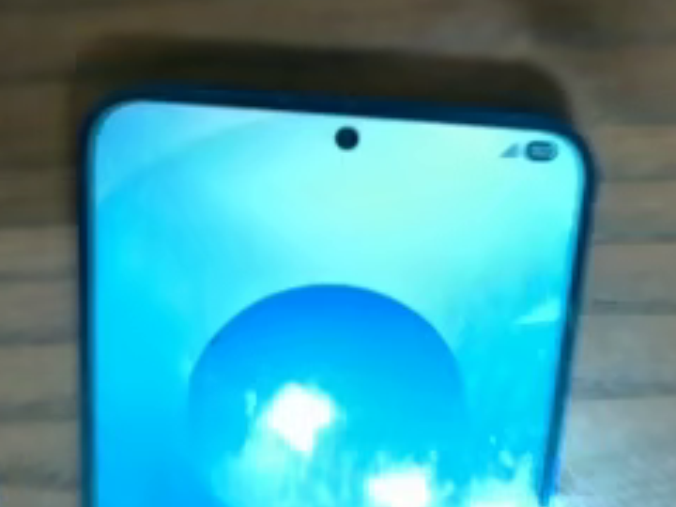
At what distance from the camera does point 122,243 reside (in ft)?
0.450

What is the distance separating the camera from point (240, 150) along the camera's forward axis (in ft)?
0.437

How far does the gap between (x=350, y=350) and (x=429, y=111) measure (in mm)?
38

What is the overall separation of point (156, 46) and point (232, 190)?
0.024 meters

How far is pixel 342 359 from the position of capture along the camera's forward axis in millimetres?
142

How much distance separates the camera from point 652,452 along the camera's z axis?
159 millimetres

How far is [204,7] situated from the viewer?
13.5 centimetres

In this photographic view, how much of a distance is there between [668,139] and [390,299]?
0.171ft

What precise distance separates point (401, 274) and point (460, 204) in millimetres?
14

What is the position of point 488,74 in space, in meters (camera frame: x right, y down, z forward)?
(0.023, -0.028, 0.139)

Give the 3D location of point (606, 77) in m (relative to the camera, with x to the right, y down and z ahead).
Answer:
(0.042, -0.028, 0.139)

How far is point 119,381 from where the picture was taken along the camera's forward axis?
0.470 ft

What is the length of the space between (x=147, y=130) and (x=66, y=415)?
51 mm

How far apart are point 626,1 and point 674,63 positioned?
0.042 ft

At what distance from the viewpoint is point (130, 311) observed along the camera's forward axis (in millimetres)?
140

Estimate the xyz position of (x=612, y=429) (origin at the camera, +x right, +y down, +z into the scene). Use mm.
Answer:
(49, 31, 158)

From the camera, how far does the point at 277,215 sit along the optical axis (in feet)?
0.446

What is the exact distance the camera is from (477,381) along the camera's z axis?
14.4cm
